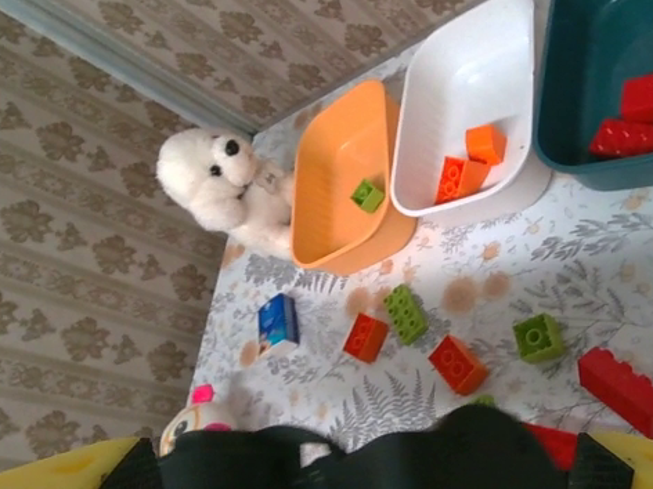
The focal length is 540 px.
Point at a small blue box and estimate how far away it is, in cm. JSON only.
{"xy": [277, 317], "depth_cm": 70.2}
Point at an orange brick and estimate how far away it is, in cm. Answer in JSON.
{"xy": [486, 142], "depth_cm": 54.7}
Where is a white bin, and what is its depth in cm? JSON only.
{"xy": [471, 71], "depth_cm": 63.4}
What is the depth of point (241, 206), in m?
0.70
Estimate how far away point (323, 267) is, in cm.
62.7
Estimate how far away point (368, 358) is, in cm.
58.1
